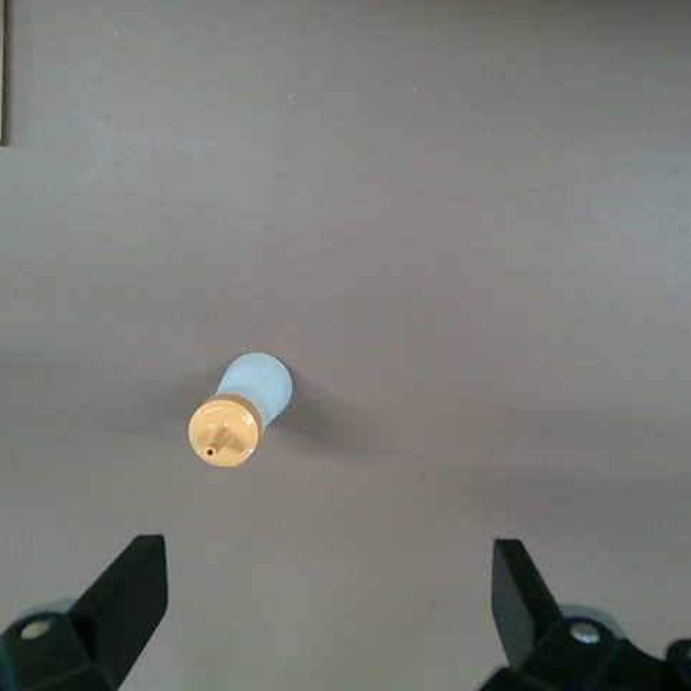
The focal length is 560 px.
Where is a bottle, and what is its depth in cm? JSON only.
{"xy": [228, 425], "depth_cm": 41.6}
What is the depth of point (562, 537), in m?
0.60
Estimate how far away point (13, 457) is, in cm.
59.6
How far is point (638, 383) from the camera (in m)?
0.57
